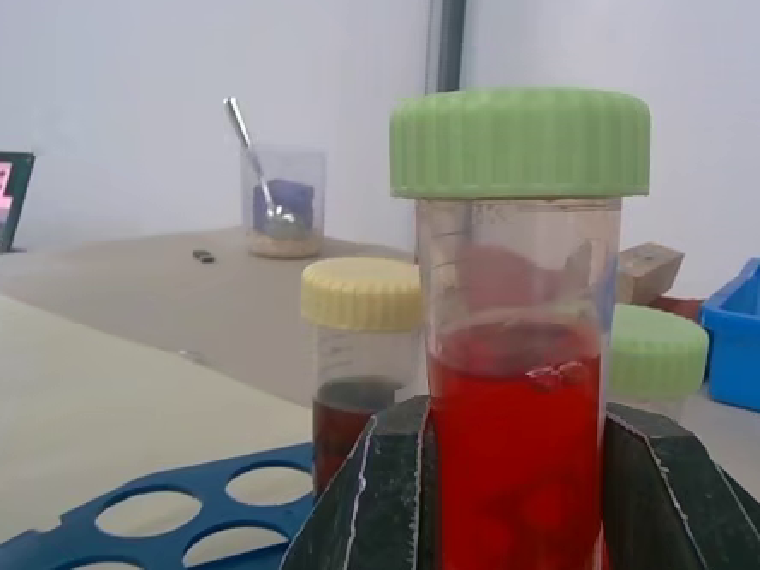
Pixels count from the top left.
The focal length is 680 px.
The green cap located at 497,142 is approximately 11 mm in width.
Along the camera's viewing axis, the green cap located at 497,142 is 74 mm out.
